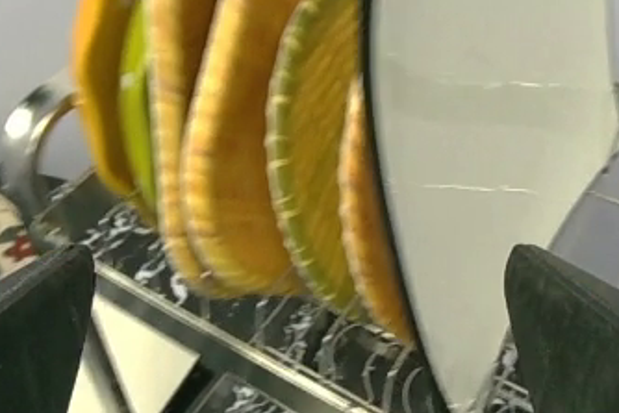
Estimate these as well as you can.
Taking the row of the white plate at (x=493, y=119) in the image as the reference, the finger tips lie below it.
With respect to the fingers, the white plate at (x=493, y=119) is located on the right.
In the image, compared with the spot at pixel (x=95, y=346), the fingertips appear higher.
